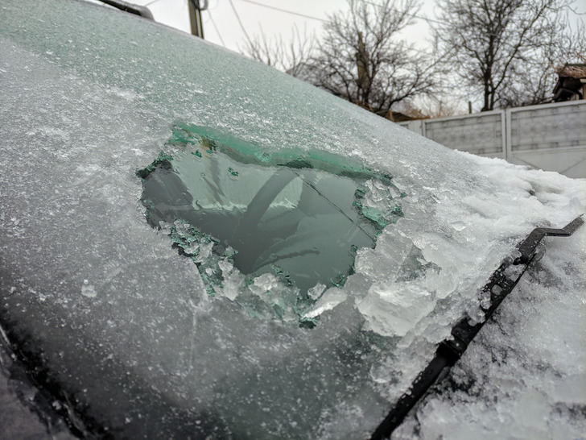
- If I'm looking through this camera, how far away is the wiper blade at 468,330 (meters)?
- around 0.668 meters
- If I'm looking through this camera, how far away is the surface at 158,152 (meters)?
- around 0.823 meters
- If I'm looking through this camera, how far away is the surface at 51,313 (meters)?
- around 0.599 meters
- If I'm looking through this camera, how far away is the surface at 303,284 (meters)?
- around 0.706 meters
